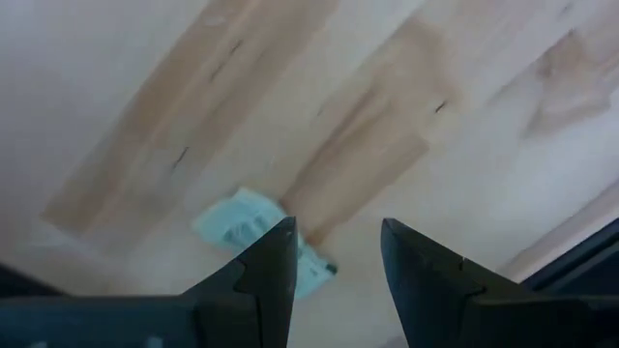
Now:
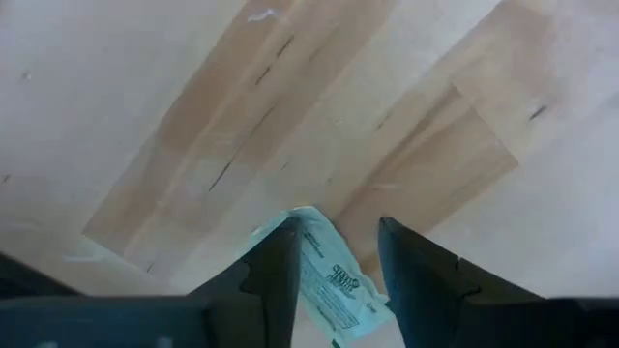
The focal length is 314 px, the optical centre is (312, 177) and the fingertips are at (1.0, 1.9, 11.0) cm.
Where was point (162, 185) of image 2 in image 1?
[123, 170]
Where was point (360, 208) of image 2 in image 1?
[302, 189]
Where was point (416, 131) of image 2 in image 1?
[348, 120]
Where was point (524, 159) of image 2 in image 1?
[434, 145]
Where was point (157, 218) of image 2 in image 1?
[117, 202]
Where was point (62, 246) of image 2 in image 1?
[19, 233]
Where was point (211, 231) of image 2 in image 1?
[168, 212]
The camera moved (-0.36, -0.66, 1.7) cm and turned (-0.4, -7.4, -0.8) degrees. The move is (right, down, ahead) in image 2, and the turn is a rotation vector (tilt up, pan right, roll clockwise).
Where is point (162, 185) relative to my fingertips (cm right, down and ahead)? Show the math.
Match in image 1: (123, 170)
Lens distortion: small
Without the rotation = (123, 170) rotated by (0.4, 7.4, 0.8) degrees = (175, 166)
Disparity in y = 166 − 185 = -19 px
Pixels from centre = 166 − 177 = -11 px
Depth = (focal length × move down − pixels from centre × move ahead) / disparity = (314 × (-0.66) − (-11) × 1.7) / (-19) = (-207.24 − (-18.7)) / (-19) = -188.54 / (-19) = 9.9 cm
Right of the camera = (x − centre x) × depth / focal length = (162 − 312) × 9.9 / 314 = -4.7 cm
Down from the camera = (y − centre y) × depth / focal length = (185 − 177) × 9.9 / 314 = 0.3 cm
Offset = (right, down, depth) − fingertips = (-4.7, 0.3, 9.9) − (1.0, 1.9, 11.0) = (-5.7, -1.6, -1.1) cm
Is that point where the fingertips would close? no
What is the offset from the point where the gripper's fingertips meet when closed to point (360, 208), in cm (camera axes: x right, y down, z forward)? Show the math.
Match in image 1: (302, 189)
Lens distortion: small
Without the rotation = (302, 189) rotated by (0.4, 7.4, 0.8) degrees = (342, 187)
Disparity in y = 187 − 208 = -21 px
Pixels from centre = 187 − 177 = 10 px
Depth = (focal length × move down − pixels from centre × move ahead) / disparity = (314 × (-0.66) − 10 × 1.7) / (-21) = (-207.24 − 17) / (-21) = -224.24 / (-21) = 10.7 cm
Right of the camera = (x − centre x) × depth / focal length = (360 − 312) × 10.7 / 314 = 1.6 cm
Down from the camera = (y − centre y) × depth / focal length = (208 − 177) × 10.7 / 314 = 1.1 cm
Offset = (right, down, depth) − fingertips = (1.6, 1.1, 10.7) − (1.0, 1.9, 11.0) = (0.6, -0.8, -0.3) cm
Is that point where the fingertips would close? yes
